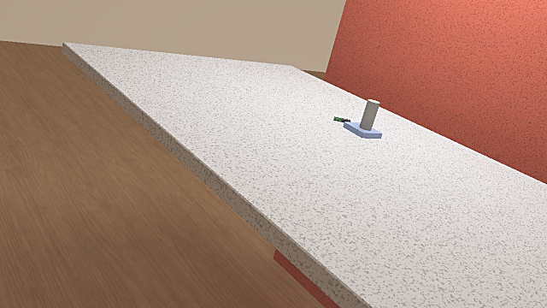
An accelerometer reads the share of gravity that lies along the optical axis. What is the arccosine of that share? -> about 70°
